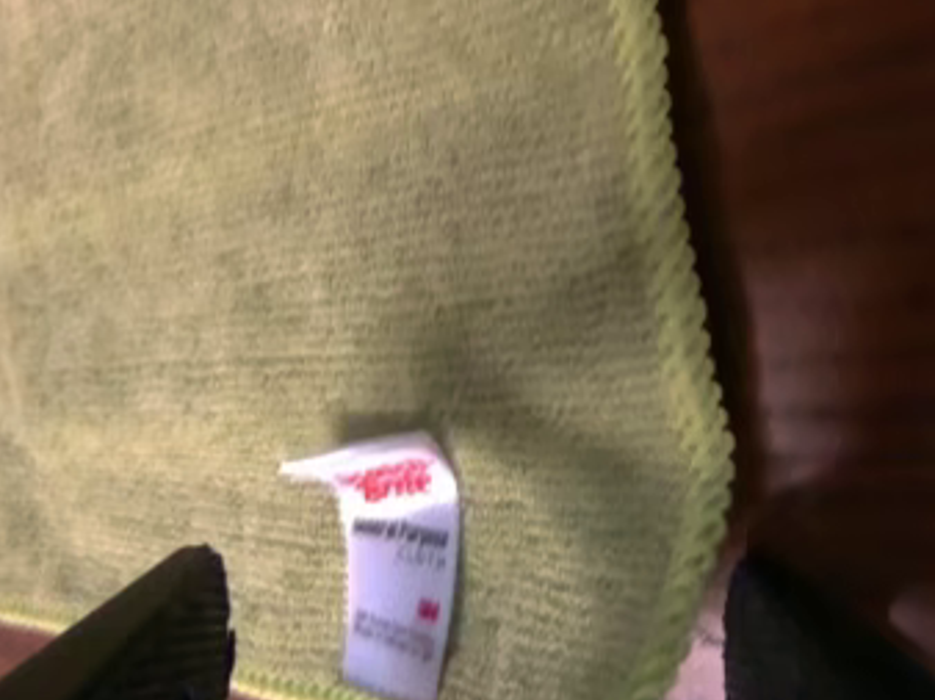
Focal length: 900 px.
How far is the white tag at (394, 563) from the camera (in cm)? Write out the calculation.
Actual span ~ 3.2 cm
Edge pixels: (358, 447), (436, 692)
Span in pixels = sqrt((436 - 358)**2 + (692 - 447)**2) = 257 px
Depth = focal length * actual span / span in pixels = 900 * 3.2 / 257 = 11.2 cm
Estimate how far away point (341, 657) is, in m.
0.126
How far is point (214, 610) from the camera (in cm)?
9.8
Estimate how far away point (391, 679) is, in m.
0.118
